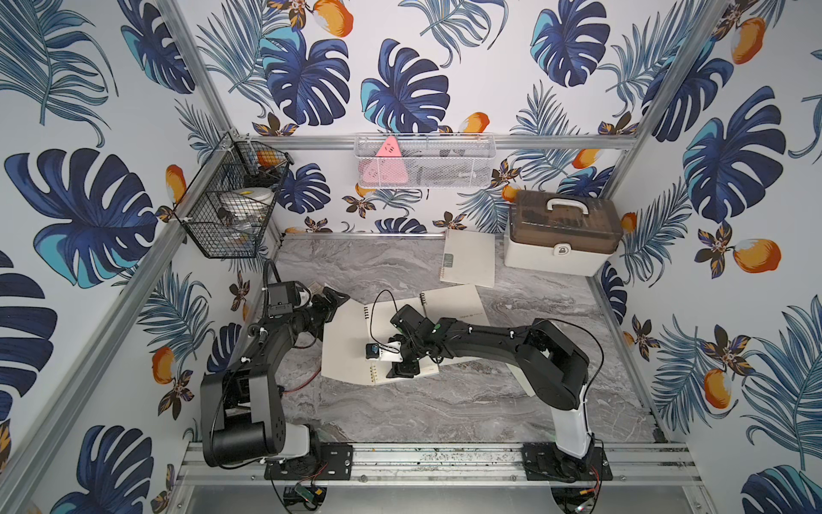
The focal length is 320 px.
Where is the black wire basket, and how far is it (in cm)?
(227, 210), 83.1 cm
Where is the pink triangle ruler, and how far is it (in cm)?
(388, 167), 88.7 cm
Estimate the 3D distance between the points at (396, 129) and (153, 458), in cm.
98.6
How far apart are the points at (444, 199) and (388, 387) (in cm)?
66.2
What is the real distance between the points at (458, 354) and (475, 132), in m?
0.655
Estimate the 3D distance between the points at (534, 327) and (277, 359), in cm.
45.2
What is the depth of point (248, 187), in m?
0.917
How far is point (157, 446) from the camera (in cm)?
66.9
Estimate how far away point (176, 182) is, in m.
0.749
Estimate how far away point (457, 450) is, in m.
0.783
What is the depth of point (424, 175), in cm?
98.4
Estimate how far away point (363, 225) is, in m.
1.250
